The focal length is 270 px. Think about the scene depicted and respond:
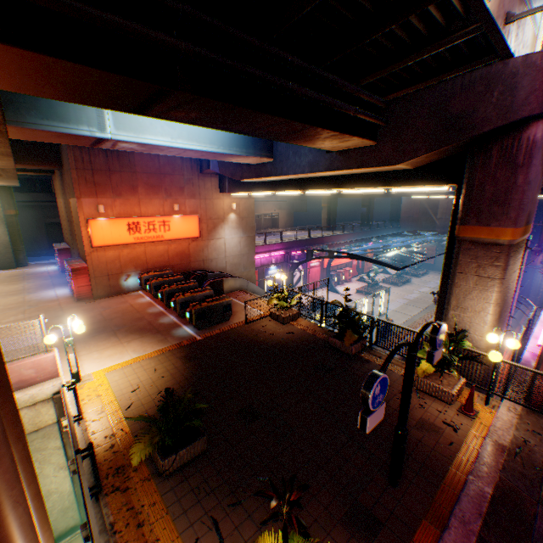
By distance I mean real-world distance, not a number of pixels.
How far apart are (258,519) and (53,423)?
8036 millimetres

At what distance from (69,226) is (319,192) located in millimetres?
18060

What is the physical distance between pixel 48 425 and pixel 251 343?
719cm

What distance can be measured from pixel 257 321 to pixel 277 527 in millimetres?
8583

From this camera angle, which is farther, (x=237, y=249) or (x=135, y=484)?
(x=237, y=249)

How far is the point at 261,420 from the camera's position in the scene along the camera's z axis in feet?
23.9

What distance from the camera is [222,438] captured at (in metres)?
6.73

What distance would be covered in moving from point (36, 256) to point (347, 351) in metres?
36.1

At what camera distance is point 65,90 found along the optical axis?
4.96m

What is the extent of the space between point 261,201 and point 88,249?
4166 cm

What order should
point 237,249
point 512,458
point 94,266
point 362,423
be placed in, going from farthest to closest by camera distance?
1. point 237,249
2. point 94,266
3. point 512,458
4. point 362,423

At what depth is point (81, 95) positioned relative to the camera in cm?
521

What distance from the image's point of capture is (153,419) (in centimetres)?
595

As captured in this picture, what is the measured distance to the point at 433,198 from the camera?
151 feet

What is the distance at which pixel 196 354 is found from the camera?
34.2 feet

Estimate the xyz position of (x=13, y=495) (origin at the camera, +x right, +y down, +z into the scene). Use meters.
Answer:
(-1.36, 1.18, 1.43)

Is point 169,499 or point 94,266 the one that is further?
point 94,266

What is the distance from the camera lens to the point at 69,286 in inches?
715

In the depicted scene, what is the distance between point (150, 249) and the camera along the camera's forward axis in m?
17.8

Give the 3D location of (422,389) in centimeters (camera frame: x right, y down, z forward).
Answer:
(459, 359, 823)

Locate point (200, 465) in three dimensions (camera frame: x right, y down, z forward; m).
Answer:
(-1.58, 4.32, 6.04)

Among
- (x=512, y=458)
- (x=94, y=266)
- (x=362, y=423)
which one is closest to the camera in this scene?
(x=362, y=423)
